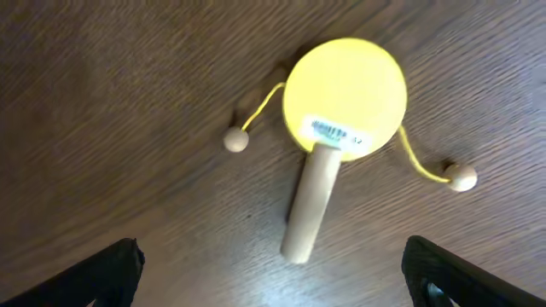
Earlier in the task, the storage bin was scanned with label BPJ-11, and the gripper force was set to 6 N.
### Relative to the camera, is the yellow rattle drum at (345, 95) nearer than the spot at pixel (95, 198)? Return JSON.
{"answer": true}

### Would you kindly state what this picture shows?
The picture shows a yellow rattle drum with a pale handle and two beads on yellow strings, lying on a dark wood-grained surface between two dark gripper fingers.

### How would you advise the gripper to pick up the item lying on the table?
Grasp it gently around the middle of its handle, keeping the fingers clear of the strings.

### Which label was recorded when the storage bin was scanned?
The storage bin was scanned with label BPJ-11.

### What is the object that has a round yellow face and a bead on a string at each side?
A rattle drum

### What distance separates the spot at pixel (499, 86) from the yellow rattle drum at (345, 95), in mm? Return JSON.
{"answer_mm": 64}

